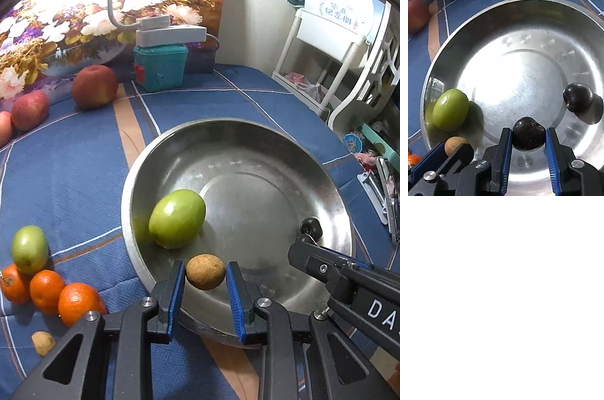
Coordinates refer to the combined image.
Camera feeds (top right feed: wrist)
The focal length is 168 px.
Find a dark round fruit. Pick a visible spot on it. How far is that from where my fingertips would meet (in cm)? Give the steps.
Where the fingertips would meet: pixel (528, 136), depth ≈ 12.9 cm
Dark round fruit: pixel (528, 133), depth ≈ 11.8 cm
Ahead = object depth - fingertip depth = 11.8 - 12.9 = -1.1 cm
Right of the fingertips ≈ 0.0 cm
Down from the fingertips ≈ -0.5 cm
Distance = √(ahead² + right² + down²) = √((-1.1)² + 0.0² + (-0.5)²) = 1.2 cm
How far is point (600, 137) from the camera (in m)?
0.135
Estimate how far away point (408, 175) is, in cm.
11.2
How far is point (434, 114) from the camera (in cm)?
16.7
